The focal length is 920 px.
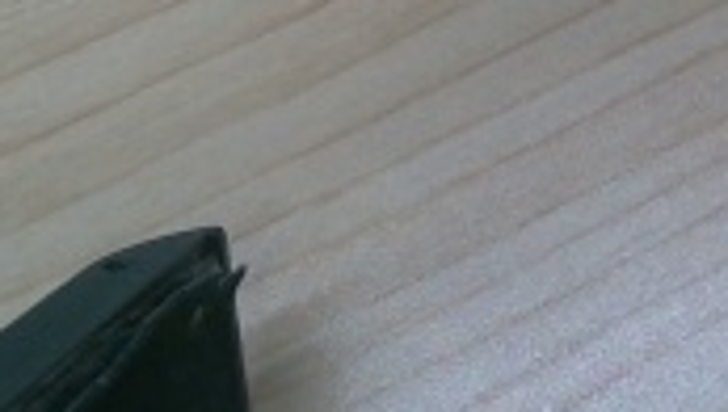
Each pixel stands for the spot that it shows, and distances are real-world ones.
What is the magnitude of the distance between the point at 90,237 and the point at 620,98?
0.07m

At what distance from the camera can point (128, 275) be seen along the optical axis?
81 mm

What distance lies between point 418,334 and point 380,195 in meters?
0.02

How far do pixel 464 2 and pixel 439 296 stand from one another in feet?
0.14

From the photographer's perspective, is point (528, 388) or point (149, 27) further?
point (149, 27)

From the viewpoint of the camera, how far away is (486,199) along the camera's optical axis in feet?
0.38

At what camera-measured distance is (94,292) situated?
0.259 ft

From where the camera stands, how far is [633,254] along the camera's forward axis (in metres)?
0.11

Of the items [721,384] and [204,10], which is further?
[204,10]

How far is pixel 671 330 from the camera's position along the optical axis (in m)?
0.10

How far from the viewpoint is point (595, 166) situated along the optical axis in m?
0.11

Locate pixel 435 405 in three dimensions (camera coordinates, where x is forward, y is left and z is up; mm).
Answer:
(105, -8, -23)

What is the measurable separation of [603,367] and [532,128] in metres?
0.03

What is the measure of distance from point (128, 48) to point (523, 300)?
66 millimetres

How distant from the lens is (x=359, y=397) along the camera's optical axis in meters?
0.11

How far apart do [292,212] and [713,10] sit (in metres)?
0.06

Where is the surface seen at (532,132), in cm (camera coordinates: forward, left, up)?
(11.7, -2.2, 1.0)

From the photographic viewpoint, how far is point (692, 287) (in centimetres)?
10.4

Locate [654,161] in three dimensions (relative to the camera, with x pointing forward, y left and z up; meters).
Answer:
(0.112, -0.037, 0.006)

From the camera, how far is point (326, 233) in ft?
0.38

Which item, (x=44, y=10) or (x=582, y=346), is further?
(x=44, y=10)
